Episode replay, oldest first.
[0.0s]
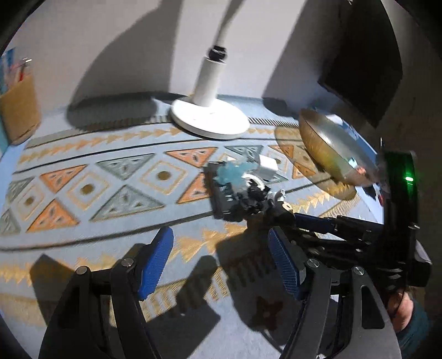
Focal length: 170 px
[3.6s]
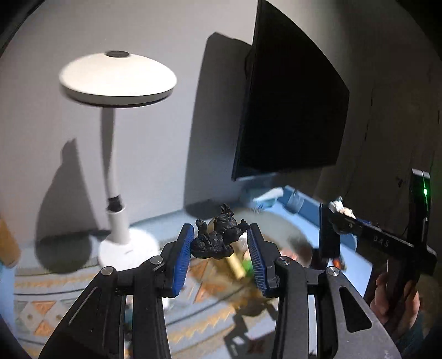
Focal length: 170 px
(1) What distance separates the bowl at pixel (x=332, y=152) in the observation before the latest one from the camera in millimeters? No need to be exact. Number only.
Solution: 254
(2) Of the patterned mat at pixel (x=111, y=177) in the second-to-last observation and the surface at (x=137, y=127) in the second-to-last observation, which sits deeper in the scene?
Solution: surface at (x=137, y=127) in the second-to-last observation
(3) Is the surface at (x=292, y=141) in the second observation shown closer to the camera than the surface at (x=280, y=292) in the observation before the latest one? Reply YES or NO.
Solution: NO.
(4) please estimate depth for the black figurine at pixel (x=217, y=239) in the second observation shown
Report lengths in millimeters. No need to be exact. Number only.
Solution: 119
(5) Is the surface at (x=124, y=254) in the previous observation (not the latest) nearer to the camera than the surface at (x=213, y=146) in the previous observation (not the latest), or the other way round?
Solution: surface at (x=124, y=254) in the previous observation (not the latest)
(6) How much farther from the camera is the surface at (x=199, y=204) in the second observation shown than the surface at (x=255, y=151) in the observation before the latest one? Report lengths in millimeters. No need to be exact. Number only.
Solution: 259
